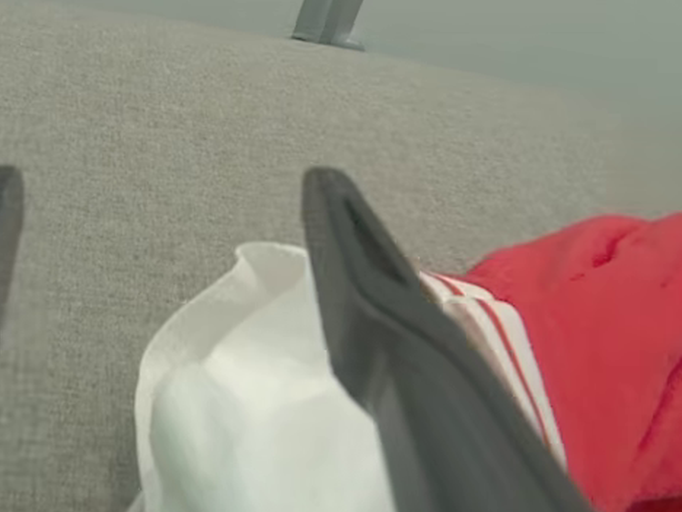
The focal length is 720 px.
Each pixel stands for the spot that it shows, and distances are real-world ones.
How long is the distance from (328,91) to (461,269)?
13.1 centimetres

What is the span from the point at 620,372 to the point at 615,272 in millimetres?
47

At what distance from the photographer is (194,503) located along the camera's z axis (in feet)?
0.426

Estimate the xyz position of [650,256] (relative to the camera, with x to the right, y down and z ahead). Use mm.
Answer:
(92, -2, 252)

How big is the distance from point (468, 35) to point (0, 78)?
2.040 feet

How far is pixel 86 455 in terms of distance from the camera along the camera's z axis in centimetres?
18.2

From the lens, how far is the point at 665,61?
2.949 feet

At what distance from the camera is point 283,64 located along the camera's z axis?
0.392 meters

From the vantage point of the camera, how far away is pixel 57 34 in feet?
1.087

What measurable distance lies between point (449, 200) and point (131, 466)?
190mm

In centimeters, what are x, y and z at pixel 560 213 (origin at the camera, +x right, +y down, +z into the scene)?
(9.3, -2.0, 35.2)

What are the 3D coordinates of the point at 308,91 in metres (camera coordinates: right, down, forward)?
(-0.016, -0.084, 0.369)

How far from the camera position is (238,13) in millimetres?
701

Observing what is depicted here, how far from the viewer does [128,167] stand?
26.6cm

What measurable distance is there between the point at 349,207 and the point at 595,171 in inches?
12.96

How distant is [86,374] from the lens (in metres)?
0.196

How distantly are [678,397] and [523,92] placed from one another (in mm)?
302

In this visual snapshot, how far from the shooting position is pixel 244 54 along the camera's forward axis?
386 millimetres
